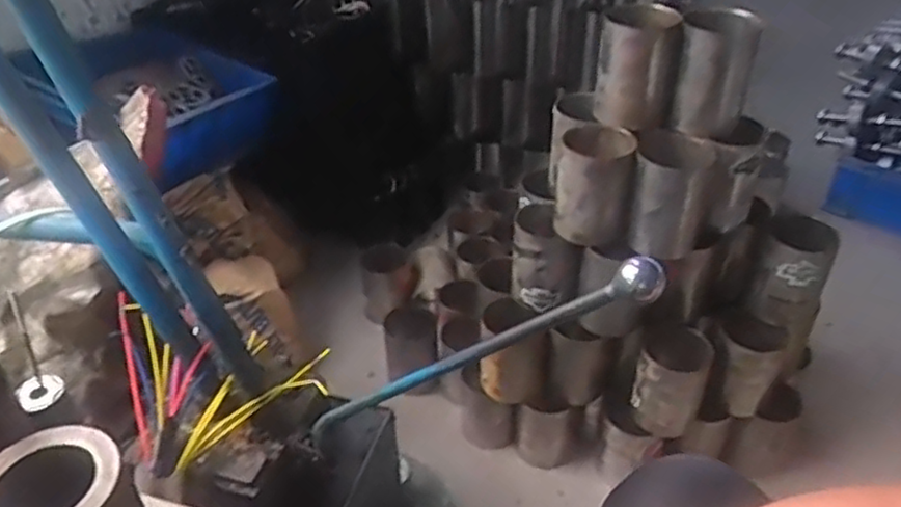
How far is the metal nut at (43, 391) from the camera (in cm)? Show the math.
Opposite edges: (18, 403), (63, 380)
Actual size ≈ 4.0 cm
Apparent size = √((63 − 18)² + (403 − 380)²) = 51 px
Focal length ≈ 710 px
Depth = focal length × actual size / apparent size = 710 × 4.0 / 51 = 55.7 cm
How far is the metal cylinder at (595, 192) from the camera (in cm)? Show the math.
Opposite edges: (602, 124), (582, 246)
Actual size ≈ 15.8 cm
Apparent size = √((602 − 582)² + (246 − 124)²) = 124 px
Depth = focal length × actual size / apparent size = 710 × 15.8 / 124 = 90.5 cm
